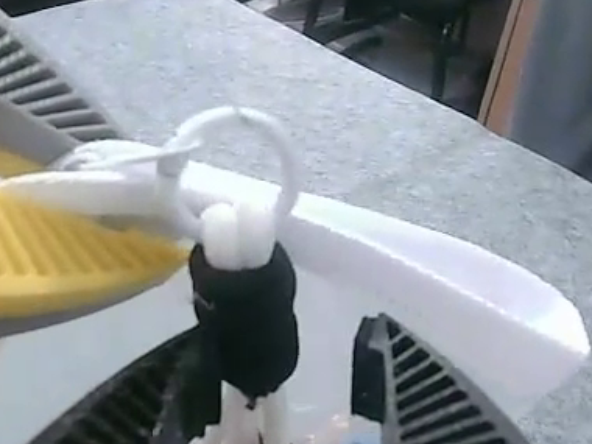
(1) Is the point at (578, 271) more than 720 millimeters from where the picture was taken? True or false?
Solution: false
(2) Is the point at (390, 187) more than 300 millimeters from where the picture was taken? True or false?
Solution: true
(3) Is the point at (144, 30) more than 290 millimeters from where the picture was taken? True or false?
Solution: true
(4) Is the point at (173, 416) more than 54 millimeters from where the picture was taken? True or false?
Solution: true
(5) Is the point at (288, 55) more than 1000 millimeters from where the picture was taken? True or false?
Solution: false
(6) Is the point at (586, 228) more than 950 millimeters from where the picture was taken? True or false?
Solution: false
